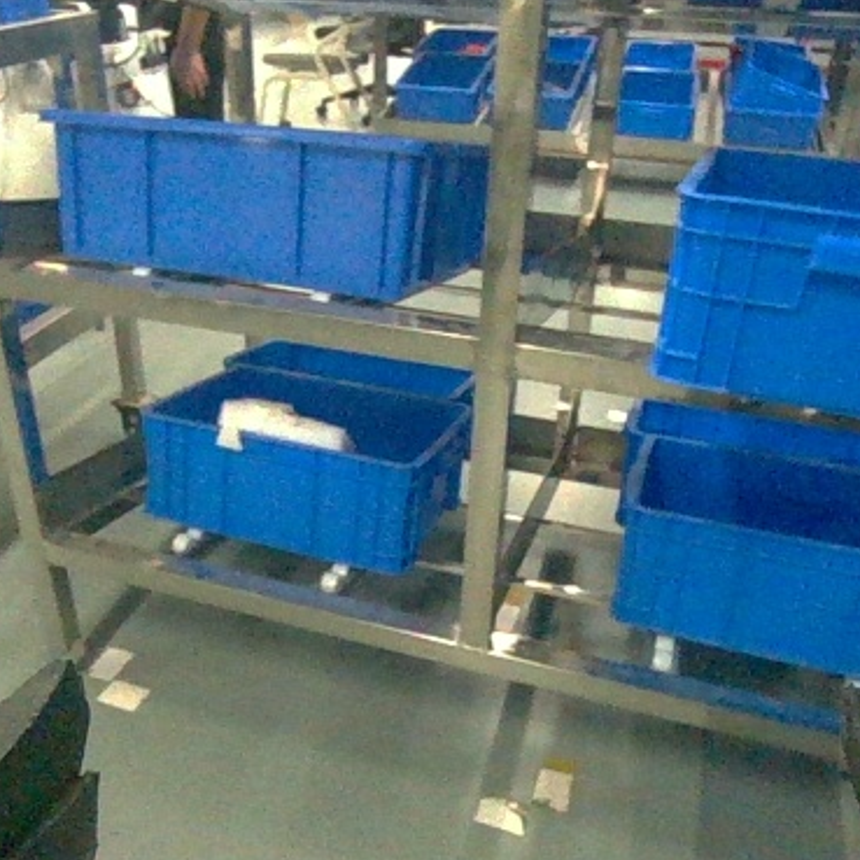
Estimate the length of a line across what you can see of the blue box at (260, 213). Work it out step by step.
Real size: about 16.6 cm
Endpoints: (254, 281), (268, 128)
Size in the image = sqrt((268 - 254)^2 + (281 - 128)^2) = 154 px
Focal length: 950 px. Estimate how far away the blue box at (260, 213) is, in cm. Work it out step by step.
Depth = focal length * real size / size in the image = 950 * 16.6 / 154 = 102.4 cm
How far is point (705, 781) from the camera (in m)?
1.317
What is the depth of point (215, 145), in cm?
103.2
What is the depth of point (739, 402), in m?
0.839
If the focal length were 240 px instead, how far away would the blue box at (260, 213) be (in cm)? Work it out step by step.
Depth = focal length * real size / size in the image = 240 * 16.6 / 154 = 25.9 cm
